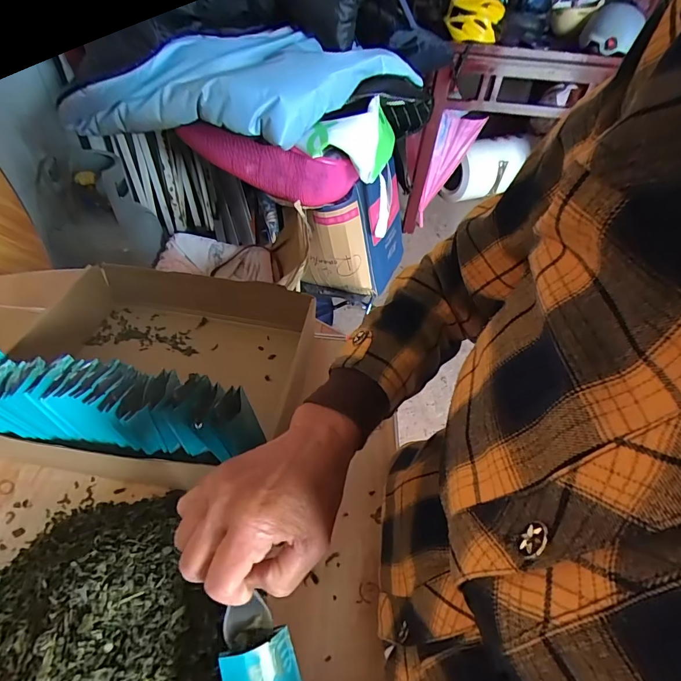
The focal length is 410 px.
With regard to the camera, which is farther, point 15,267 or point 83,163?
point 83,163

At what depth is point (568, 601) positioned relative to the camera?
139 millimetres

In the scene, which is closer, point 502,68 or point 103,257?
point 103,257

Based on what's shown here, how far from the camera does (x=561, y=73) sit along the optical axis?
1774 millimetres

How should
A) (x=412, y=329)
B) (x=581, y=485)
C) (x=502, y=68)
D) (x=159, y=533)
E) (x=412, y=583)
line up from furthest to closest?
(x=502, y=68)
(x=159, y=533)
(x=412, y=329)
(x=412, y=583)
(x=581, y=485)

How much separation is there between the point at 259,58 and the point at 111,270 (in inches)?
24.77

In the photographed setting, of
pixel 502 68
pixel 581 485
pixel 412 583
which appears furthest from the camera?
pixel 502 68

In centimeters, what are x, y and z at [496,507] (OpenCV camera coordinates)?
(6.7, 7.2, 17.4)

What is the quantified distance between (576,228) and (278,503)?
20.2 cm

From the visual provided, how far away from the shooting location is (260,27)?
1.014 meters

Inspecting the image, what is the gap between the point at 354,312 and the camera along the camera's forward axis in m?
1.729

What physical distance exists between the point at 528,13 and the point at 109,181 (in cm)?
211.9

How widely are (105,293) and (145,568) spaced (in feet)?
1.403

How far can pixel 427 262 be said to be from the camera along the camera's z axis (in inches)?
14.32

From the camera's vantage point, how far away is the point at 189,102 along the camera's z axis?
2.826 feet

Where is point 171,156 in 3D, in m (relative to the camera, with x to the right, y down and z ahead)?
(-0.565, -0.616, 1.356)

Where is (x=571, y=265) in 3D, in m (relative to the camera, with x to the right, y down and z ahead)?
(0.096, -0.031, 0.169)

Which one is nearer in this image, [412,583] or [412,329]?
[412,583]

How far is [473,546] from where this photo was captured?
17.0 cm

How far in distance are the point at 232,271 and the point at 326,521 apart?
1.115m

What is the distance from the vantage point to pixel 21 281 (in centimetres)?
66.1

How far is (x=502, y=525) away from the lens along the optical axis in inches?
6.60

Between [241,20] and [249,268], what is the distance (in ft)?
1.984
